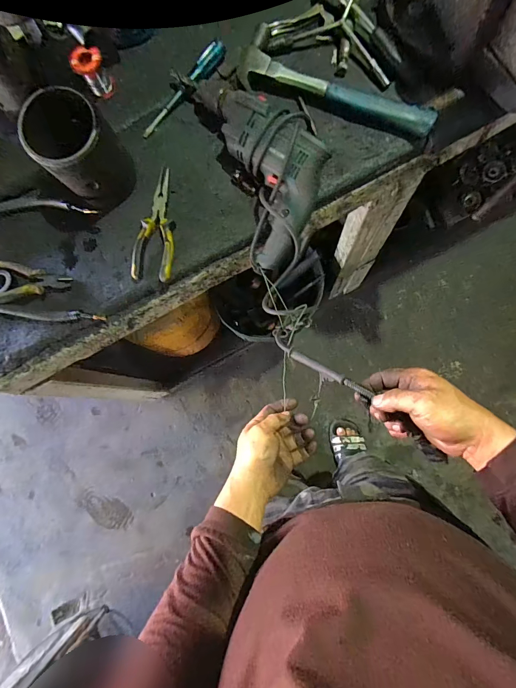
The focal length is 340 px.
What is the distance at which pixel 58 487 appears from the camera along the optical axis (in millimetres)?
1209

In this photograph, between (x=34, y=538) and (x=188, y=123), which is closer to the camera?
(x=188, y=123)

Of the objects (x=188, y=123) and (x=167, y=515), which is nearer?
(x=188, y=123)

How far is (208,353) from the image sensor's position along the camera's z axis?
1.189m

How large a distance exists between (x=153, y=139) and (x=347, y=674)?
69.0 cm

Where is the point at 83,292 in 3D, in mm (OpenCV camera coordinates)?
(-284, -84, 552)

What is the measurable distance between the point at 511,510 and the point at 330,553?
191 millimetres

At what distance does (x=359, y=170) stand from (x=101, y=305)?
467 millimetres

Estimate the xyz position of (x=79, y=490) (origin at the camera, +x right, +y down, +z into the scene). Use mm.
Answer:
(-636, 524, 1208)

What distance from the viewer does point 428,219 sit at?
1152mm

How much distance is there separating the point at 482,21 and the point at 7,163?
75.0 centimetres

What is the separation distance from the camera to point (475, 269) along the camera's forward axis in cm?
118.1

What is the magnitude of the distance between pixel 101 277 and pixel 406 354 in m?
1.064

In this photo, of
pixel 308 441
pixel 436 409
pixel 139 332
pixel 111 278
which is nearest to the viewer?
pixel 436 409

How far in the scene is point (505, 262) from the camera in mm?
1162

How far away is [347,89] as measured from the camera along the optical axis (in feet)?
1.698

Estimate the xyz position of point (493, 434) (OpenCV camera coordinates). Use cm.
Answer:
(23.5, 9.1, 33.8)

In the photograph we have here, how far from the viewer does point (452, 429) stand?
337 mm

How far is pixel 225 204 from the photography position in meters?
0.558

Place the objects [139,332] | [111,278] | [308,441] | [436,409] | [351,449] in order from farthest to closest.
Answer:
[351,449]
[139,332]
[111,278]
[308,441]
[436,409]

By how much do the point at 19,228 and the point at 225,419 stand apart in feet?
2.923

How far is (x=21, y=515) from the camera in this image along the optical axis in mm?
1199

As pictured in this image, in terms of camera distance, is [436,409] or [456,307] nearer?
[436,409]
